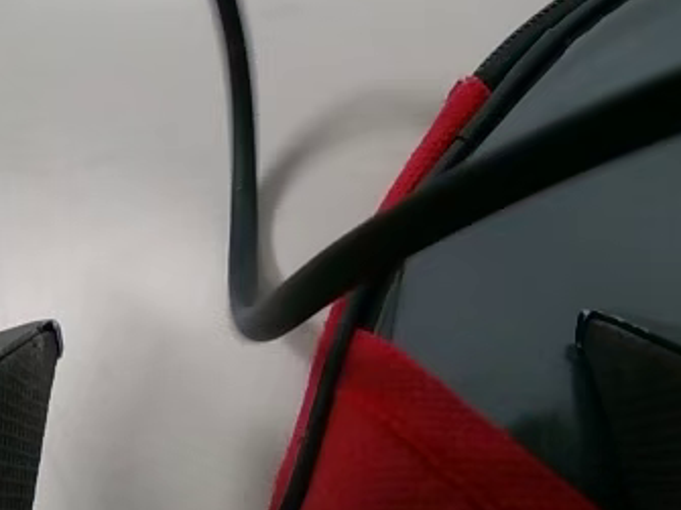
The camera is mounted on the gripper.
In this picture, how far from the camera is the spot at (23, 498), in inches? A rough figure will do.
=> roughly 3 inches
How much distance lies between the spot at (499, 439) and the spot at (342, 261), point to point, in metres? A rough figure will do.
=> roughly 0.03 metres
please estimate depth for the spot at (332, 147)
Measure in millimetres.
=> roughly 168 millimetres
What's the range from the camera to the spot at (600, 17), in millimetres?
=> roughly 140 millimetres
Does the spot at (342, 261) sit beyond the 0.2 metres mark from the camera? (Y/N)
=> N
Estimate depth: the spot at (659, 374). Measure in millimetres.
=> roughly 90 millimetres
